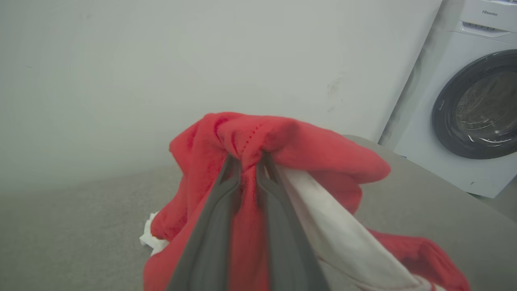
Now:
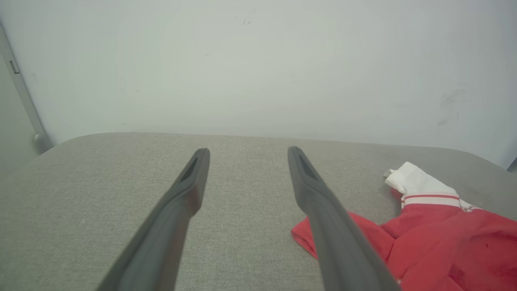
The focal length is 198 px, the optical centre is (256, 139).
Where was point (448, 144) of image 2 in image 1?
[340, 132]
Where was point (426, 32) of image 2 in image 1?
[309, 30]
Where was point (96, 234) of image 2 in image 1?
out of view
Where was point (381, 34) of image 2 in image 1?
[267, 33]
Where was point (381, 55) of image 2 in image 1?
[271, 55]
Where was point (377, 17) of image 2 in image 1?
[260, 14]
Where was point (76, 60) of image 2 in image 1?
out of view
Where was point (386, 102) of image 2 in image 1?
[283, 103]
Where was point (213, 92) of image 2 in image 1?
[58, 118]
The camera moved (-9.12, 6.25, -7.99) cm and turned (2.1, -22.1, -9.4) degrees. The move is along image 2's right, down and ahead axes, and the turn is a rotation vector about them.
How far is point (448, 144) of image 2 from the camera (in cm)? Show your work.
Match in image 1: (340, 132)
Lens distortion: too large to triangulate
Depth ≈ 75.1 cm
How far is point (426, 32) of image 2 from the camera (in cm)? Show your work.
Match in image 1: (309, 30)
Lens distortion: too large to triangulate
Depth ≈ 56.2 cm
